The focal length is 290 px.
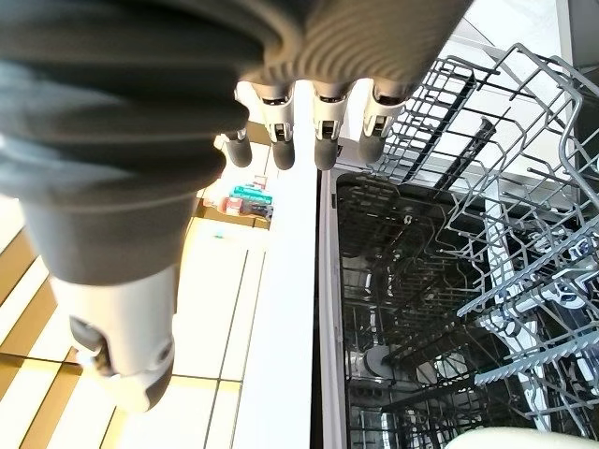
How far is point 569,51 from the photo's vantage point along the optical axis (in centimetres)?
27.4

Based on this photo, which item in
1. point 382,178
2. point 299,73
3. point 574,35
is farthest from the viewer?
point 382,178

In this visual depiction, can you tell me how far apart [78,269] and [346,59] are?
7.3 cm

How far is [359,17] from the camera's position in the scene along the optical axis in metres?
0.059

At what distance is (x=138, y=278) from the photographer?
62mm

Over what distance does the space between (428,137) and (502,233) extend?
0.163 metres

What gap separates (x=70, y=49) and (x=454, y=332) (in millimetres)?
492

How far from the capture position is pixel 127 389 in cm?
7.6

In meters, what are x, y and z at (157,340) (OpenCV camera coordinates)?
(-0.031, 0.025, 0.073)

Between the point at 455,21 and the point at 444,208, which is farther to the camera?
the point at 444,208

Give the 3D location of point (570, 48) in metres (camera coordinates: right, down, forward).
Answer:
(0.270, -0.181, 0.273)

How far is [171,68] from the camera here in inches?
1.86

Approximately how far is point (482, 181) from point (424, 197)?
82mm

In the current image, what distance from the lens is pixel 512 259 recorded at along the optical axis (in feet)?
1.208

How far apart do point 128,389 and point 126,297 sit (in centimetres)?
3.0

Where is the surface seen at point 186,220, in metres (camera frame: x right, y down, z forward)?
(-0.021, -0.004, 0.064)

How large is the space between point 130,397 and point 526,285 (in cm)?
40.8

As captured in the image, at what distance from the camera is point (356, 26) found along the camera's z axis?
0.061 metres

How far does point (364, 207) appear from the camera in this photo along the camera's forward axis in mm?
504

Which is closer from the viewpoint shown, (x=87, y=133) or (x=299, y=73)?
(x=87, y=133)

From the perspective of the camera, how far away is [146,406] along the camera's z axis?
0.082 m

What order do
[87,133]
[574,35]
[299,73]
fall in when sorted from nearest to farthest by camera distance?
[87,133]
[299,73]
[574,35]

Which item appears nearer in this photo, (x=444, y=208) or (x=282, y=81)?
(x=282, y=81)
